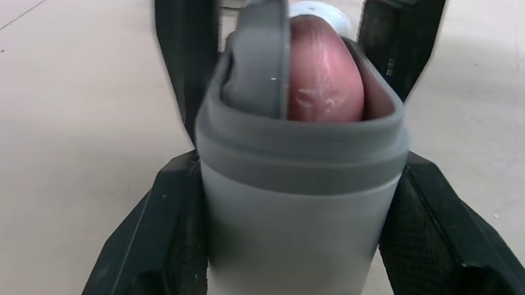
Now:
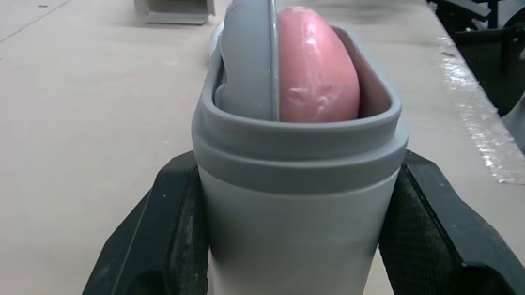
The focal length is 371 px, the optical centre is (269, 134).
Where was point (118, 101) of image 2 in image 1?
[138, 126]
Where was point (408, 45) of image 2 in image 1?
[517, 54]
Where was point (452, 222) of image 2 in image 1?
on the gripper
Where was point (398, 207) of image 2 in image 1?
on the gripper
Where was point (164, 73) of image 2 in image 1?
hidden
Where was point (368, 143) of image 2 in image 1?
on the gripper
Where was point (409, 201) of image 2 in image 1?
on the gripper
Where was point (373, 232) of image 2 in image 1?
on the gripper
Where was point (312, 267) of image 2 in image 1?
moved
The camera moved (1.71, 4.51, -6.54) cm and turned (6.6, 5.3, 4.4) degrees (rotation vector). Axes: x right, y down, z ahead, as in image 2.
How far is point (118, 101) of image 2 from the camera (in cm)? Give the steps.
Match in image 1: (138, 126)
Lens distortion: small
Corrected for the turn = (138, 126) rotated by (-6.6, -5.3, -4.4) degrees = (99, 181)
Disparity in y = 181 - 101 = 80 px
Pixels from centre = 181 - 134 = 47 px
Depth = (focal length * move down - pixels from centre * move ahead) / disparity = (371 * 4.51 - 47 * (-6.54)) / 80 = (1673.21 - (-307.38)) / 80 = 1980.59 / 80 = 24.8 cm
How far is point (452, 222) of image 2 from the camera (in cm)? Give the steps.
Match in image 1: it moves with the camera, so can't triangulate
Depth by eye: about 6.2 cm
